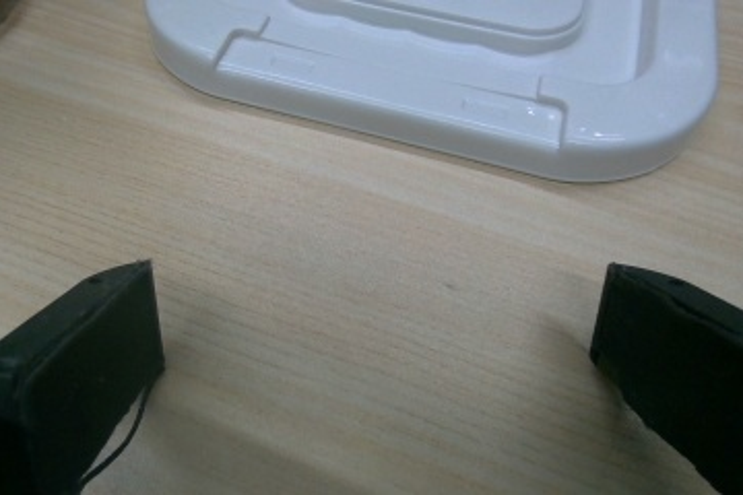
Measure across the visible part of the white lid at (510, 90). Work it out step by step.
True span ≈ 13.8 cm
Opposite edges: (203, 90), (715, 90)
Span in the image = 715 - 203 = 512 px
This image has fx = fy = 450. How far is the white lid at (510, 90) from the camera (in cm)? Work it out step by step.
Distance = focal length × true span / span in the image = 450 × 13.8 / 512 = 12.1 cm
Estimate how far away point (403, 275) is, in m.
0.10
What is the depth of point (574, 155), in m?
0.11
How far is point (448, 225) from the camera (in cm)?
11.1
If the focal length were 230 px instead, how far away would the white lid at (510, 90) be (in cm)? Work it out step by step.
Distance = focal length × true span / span in the image = 230 × 13.8 / 512 = 6.2 cm
